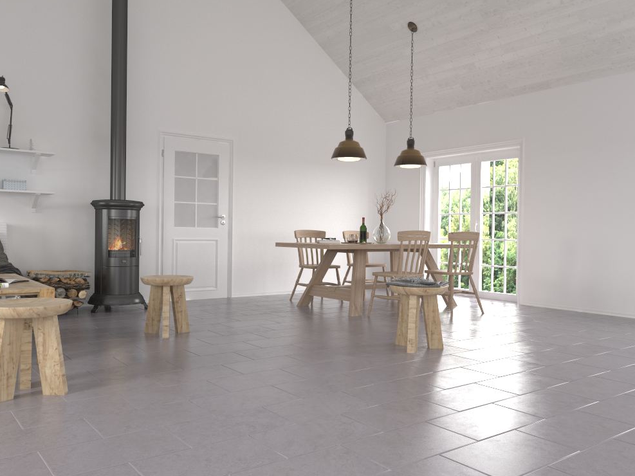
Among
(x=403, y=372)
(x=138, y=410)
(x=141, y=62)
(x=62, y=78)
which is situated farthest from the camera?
(x=141, y=62)

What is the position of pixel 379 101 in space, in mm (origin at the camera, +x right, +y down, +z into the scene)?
(953, -2088, 8726)

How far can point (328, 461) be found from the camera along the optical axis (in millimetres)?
2146

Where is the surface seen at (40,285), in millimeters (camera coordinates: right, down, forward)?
(-1857, 317, 3819)

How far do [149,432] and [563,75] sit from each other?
6.13 metres

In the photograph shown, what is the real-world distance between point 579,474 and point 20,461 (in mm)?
2042

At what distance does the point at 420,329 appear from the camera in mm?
5199

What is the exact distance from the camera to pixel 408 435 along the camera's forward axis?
2433 mm

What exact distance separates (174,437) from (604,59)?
596 centimetres

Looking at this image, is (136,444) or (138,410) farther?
(138,410)

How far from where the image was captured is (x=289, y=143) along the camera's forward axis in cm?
801

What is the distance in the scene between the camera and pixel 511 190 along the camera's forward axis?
24.7ft

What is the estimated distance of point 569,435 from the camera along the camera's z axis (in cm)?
246

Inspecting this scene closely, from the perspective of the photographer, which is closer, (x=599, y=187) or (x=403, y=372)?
(x=403, y=372)

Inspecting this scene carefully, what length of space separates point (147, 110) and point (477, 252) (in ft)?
15.5

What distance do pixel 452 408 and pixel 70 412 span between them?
184 cm

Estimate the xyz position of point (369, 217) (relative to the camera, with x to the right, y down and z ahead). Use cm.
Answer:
(82, -33, 895)

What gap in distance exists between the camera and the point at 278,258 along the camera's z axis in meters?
7.93

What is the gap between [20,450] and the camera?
7.23ft

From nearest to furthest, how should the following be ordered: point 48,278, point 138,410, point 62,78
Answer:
point 138,410 → point 48,278 → point 62,78

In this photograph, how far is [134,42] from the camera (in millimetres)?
6680

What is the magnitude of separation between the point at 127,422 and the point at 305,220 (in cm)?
581

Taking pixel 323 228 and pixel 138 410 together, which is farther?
pixel 323 228
